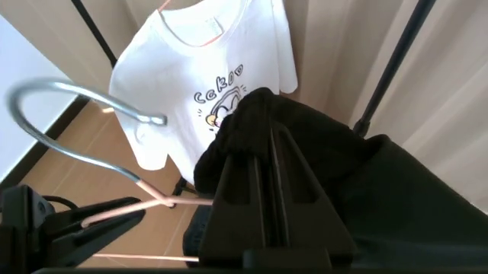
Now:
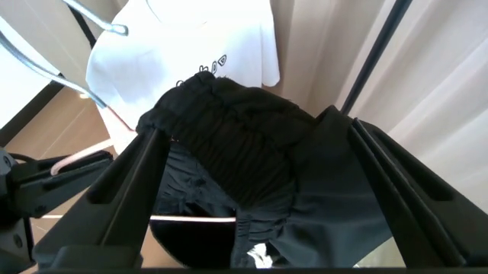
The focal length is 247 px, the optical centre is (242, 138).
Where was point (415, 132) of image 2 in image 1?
[445, 130]
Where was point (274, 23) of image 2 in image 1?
[289, 28]
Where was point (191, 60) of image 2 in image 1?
[208, 73]
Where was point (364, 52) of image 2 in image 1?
[385, 51]
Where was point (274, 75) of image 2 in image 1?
[292, 82]
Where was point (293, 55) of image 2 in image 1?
[309, 59]
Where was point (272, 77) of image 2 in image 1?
[290, 84]
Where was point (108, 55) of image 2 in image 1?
[128, 74]
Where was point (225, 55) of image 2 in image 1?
[241, 65]
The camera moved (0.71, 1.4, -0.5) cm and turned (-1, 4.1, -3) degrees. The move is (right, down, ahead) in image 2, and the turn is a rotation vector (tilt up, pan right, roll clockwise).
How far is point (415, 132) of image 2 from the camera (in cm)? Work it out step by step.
Same point in image 1: (445, 130)
Lens distortion: small
Without the rotation = (445, 130) rotated by (1, -4.1, 3) degrees = (417, 136)
Parallax in y = 136 − 132 = 4 px, too small to triangulate
Depth ≈ 91.2 cm
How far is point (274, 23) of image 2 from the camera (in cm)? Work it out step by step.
Same point in image 1: (289, 28)
Lens distortion: small
Without the rotation = (289, 28) rotated by (1, -4.1, 3) degrees = (277, 26)
Parallax in x = 277 − 274 = 3 px, too small to triangulate
Depth ≈ 66.9 cm
